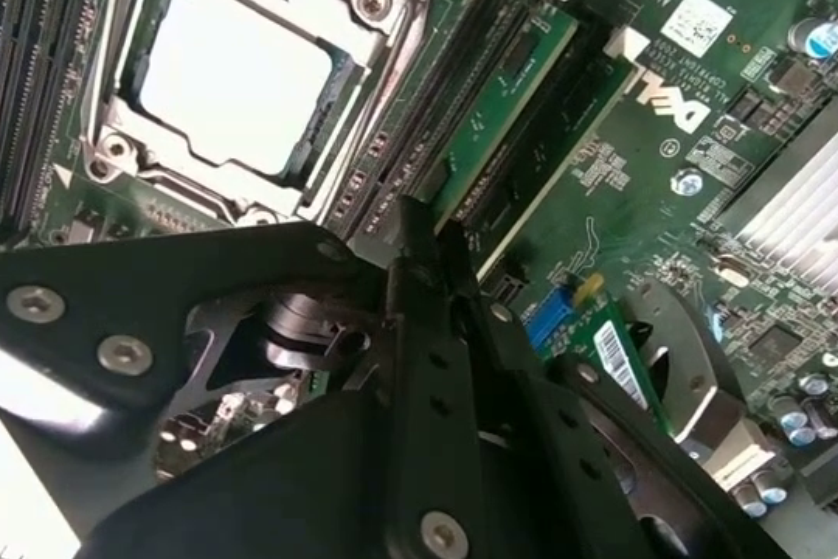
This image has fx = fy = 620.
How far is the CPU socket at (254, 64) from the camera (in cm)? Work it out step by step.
Actual size: about 7.7 cm
Endpoints: (104, 25), (389, 99)
Size in pixels = sqrt((389 - 104)^2 + (99 - 25)^2) = 294 px
Depth = focal length * actual size / size in pixels = 620 * 7.7 / 294 = 16.2 cm
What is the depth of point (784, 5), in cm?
14.6
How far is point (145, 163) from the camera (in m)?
0.179
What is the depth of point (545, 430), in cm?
9.0
